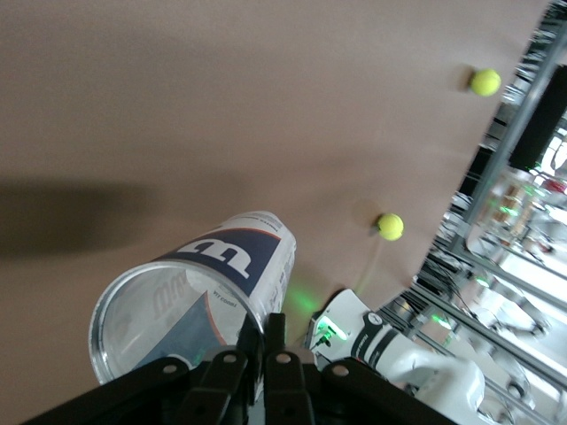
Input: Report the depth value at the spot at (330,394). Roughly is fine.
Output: ~11 centimetres.
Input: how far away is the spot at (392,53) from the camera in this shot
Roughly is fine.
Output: ~60 centimetres.
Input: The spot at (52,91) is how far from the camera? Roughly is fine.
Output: ~28 centimetres.
